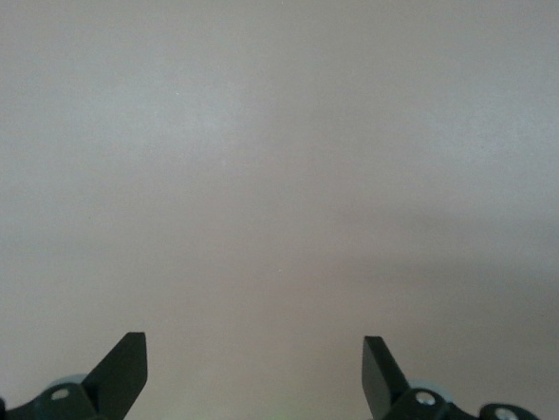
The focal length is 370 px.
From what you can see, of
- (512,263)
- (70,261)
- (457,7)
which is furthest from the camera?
(70,261)

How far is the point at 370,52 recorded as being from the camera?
1.922ft

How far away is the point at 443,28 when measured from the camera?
57.5 cm

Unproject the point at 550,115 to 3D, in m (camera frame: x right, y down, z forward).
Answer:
(0.428, -0.149, 0.580)

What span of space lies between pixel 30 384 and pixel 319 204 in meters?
0.651

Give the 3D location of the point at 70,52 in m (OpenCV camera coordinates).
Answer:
(-0.349, -0.263, 0.614)

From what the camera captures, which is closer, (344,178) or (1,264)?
(344,178)

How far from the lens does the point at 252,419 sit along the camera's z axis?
0.675 m

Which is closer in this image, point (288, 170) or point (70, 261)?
point (288, 170)

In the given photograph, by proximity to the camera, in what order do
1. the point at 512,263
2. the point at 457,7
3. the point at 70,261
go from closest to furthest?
the point at 457,7, the point at 512,263, the point at 70,261

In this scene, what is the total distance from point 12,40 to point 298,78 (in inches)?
19.04

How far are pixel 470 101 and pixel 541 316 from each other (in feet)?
1.260

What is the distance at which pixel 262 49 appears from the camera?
595mm

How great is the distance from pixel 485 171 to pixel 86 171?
2.203 ft

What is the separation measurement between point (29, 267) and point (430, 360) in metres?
0.743

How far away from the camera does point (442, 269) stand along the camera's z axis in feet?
2.035

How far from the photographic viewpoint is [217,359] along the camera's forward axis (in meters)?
0.665

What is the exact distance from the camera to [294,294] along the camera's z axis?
25.25 inches

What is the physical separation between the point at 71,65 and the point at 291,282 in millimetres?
524

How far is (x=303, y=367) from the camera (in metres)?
0.657

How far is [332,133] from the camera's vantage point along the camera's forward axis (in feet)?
1.984

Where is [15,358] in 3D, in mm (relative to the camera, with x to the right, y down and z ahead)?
(-505, 284, 690)

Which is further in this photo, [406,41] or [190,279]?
[190,279]
